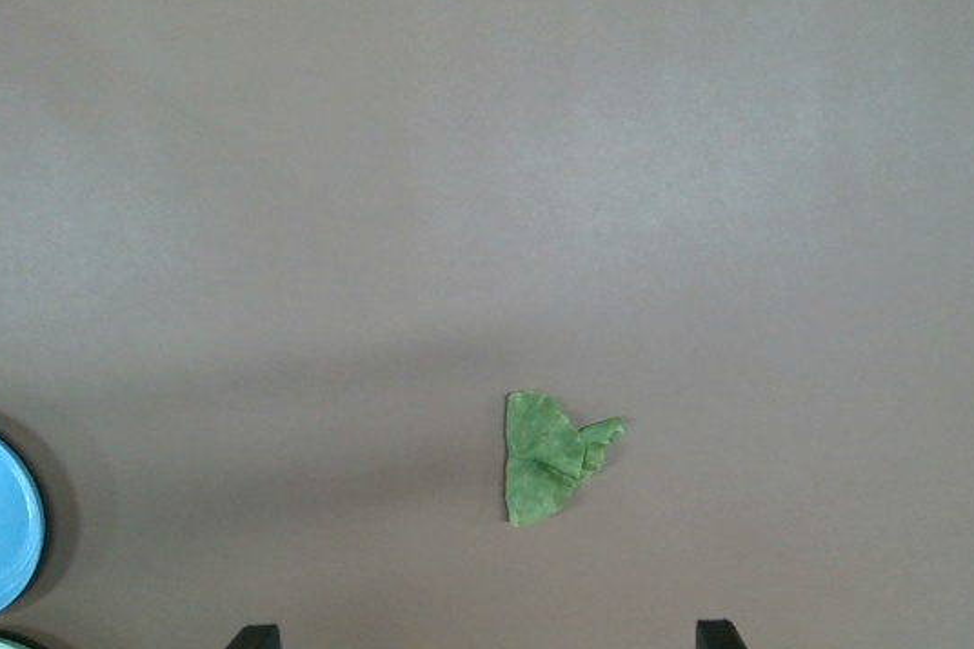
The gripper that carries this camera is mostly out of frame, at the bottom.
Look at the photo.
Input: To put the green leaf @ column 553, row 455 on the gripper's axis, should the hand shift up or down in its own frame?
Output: Down.
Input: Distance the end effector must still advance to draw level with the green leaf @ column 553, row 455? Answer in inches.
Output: About 17.0 inches.
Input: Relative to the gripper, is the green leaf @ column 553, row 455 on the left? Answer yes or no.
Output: No.
